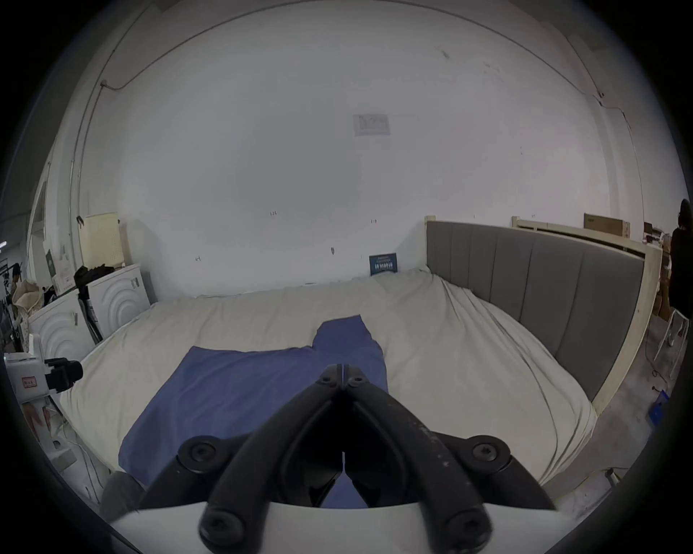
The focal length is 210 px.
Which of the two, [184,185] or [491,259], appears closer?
[491,259]

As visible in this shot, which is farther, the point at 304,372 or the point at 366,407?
the point at 304,372

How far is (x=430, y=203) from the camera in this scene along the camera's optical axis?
3.908 feet

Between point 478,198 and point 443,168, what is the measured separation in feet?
1.109

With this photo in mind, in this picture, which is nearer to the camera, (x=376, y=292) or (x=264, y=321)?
(x=264, y=321)

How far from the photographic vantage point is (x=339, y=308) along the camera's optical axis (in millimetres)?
821

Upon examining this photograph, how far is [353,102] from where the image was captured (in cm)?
99.0

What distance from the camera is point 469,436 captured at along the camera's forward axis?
246mm

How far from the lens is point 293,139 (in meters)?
1.046

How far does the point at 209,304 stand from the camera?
1001 millimetres

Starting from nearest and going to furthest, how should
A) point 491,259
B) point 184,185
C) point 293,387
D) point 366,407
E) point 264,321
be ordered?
1. point 366,407
2. point 293,387
3. point 491,259
4. point 264,321
5. point 184,185

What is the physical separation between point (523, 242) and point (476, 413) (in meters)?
0.445

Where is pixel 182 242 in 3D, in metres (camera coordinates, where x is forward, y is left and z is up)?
(1.170, 1.203, 0.253)

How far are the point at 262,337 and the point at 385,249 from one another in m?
0.899

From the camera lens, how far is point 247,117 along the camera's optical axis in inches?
38.23

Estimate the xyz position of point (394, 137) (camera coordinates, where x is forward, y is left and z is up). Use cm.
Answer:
(107.0, -29.8, 87.7)

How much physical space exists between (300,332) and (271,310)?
27.5 cm

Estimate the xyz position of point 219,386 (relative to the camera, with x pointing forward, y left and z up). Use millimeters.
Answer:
(420, 333, -284)

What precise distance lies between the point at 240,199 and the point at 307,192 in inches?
17.11

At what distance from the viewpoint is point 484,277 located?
618mm

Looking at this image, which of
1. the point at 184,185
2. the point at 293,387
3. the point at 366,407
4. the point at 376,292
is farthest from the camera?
the point at 184,185

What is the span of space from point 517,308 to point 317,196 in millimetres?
1127

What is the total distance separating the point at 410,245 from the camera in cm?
126.1
